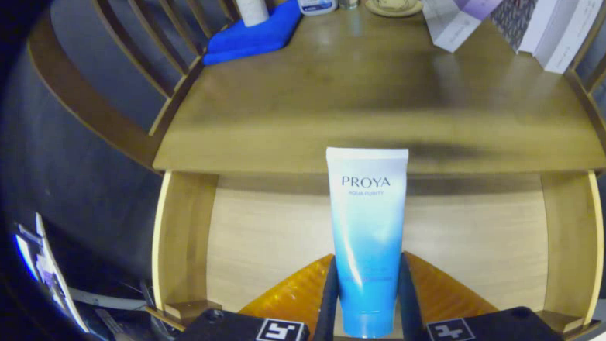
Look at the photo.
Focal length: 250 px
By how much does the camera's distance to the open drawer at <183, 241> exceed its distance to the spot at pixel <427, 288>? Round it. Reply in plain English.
By about 20 cm.
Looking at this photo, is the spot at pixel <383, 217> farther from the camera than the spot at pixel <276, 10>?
no
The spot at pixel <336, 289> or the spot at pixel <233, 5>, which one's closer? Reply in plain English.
It's the spot at pixel <336, 289>.
